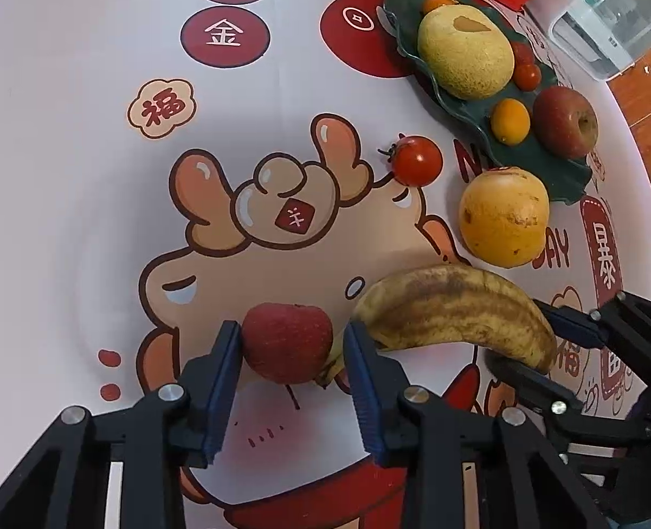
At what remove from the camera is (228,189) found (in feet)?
0.468

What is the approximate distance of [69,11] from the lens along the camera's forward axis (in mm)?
127

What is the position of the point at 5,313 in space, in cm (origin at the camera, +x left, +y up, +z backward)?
(13.9, -2.5, -9.5)

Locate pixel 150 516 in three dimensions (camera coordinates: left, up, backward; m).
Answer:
(0.028, -0.044, -0.039)

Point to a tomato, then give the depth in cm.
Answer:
(417,160), 15.7 cm

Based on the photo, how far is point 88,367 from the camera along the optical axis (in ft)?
0.349

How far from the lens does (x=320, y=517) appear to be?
4.92 inches

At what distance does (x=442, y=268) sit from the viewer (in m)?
0.137

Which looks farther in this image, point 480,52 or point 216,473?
point 480,52

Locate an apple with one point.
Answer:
[565,121]

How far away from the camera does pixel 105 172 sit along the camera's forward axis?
0.406ft

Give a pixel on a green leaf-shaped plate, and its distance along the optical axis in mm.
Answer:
(555, 172), 231 mm

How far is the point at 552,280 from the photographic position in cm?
21.3

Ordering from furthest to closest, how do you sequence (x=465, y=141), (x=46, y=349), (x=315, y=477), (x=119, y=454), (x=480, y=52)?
(x=465, y=141), (x=480, y=52), (x=315, y=477), (x=46, y=349), (x=119, y=454)

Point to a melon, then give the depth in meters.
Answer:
(465, 50), 0.160 meters

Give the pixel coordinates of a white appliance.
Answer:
(616, 21)

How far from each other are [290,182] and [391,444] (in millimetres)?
122

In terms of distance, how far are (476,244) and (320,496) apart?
0.144 metres

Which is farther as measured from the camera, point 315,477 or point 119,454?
point 315,477

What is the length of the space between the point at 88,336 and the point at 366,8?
29.1 cm

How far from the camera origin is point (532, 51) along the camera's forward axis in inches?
9.42

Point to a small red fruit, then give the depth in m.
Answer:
(287,342), 0.106 m

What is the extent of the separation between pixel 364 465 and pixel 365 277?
91mm
